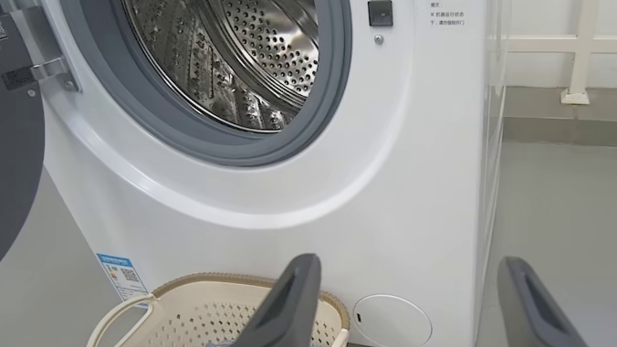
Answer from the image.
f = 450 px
Operator: How far away does the point at (151, 29) sit from the point where this was shot?
Robot: Around 593 millimetres.
Operator: farther from camera: the point at (206, 223) or the point at (528, 213)?
Robot: The point at (528, 213).
Operator: Estimate how far from the lens the point at (237, 284) is.
Robot: Around 615 millimetres.
Operator: Can you tell how far the point at (0, 40) is from the camera?
Robot: Around 511 millimetres.
Operator: The point at (449, 157) is how far from the camera?
Robot: Around 405 millimetres.
